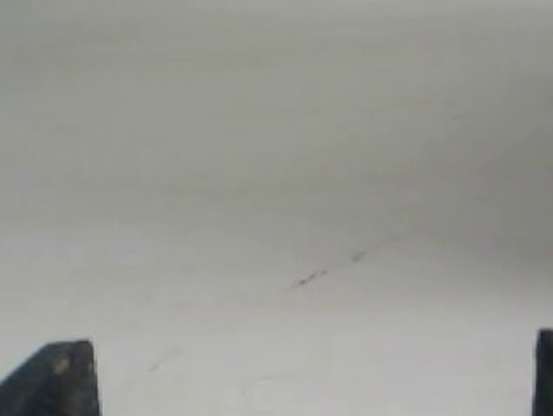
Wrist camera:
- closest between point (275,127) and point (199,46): Point (275,127).
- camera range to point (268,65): 55.6 cm.
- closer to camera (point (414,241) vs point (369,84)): Point (414,241).
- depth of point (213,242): 41.4 cm.
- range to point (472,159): 44.6 cm.
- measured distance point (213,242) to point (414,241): 9.6 cm.
